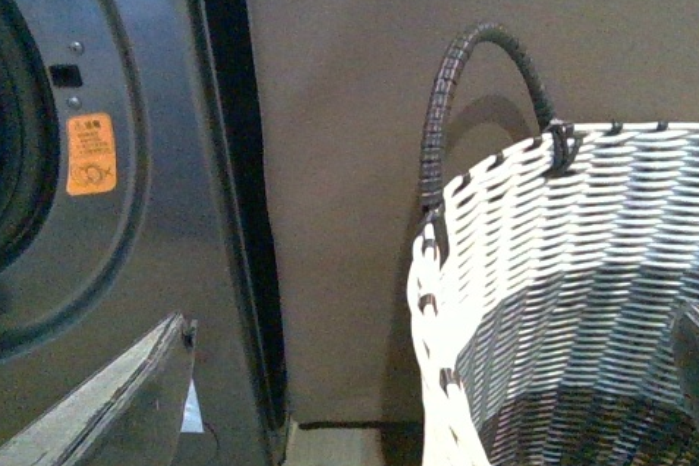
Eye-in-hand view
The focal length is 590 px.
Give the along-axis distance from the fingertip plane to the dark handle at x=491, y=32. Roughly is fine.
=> Approximately 19 centimeters
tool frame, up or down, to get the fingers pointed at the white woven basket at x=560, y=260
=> Down
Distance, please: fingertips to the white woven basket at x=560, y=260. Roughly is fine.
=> Approximately 28 centimeters
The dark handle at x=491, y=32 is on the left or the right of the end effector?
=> Right
